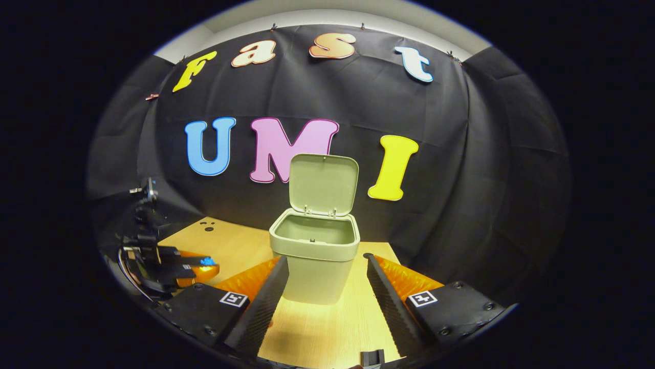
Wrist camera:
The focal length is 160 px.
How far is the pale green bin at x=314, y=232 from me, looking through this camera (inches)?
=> Around 21.5 in.
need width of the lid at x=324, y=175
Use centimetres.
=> Roughly 19.1 cm.
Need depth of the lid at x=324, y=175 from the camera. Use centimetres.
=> That's 45.1 cm.
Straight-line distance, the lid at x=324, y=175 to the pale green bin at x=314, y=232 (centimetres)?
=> They're about 23.3 cm apart.
